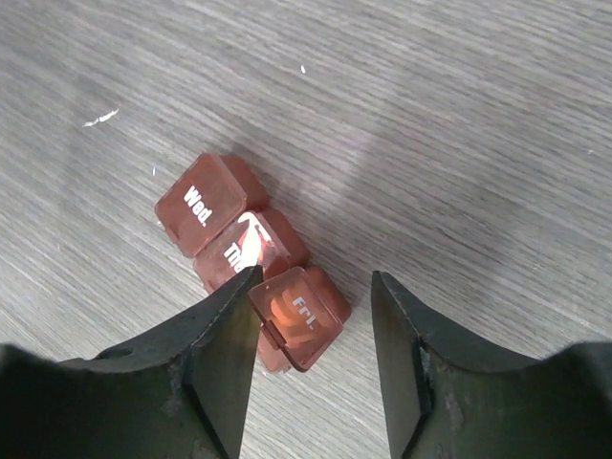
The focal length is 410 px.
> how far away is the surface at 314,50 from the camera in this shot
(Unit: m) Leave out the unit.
0.159
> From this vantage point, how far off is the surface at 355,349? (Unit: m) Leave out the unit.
0.171
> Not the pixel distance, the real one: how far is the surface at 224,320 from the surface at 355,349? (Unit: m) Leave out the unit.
0.089
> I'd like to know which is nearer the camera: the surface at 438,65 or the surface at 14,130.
surface at 438,65
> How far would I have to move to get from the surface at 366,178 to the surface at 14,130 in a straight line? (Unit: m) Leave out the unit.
0.208
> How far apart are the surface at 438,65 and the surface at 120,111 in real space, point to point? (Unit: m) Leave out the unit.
0.150
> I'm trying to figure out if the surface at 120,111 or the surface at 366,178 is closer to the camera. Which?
surface at 366,178
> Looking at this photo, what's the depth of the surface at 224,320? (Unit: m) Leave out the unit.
0.097
